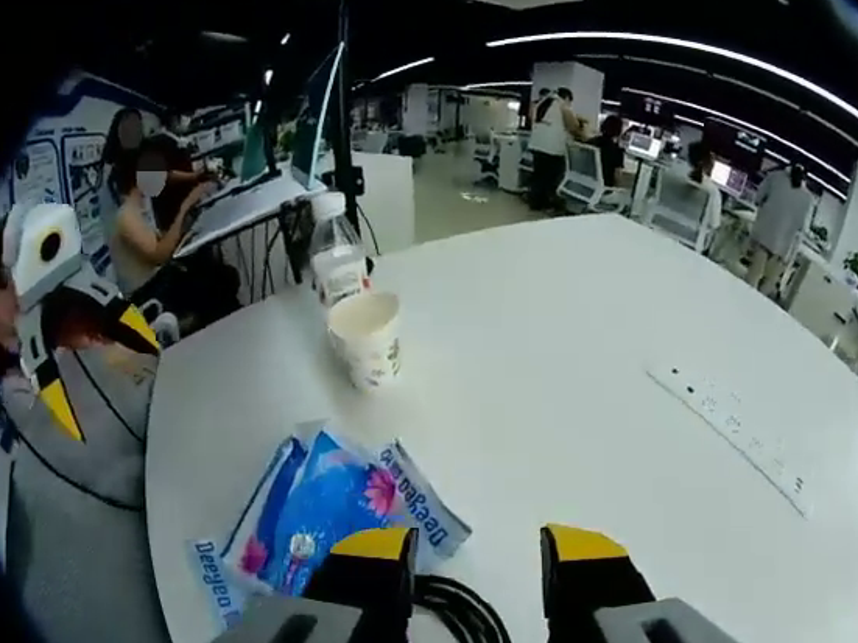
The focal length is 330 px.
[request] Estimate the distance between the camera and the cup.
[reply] Roughly 285 mm.
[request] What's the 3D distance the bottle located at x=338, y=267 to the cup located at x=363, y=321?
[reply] ~61 mm
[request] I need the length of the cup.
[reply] 97 mm or so.
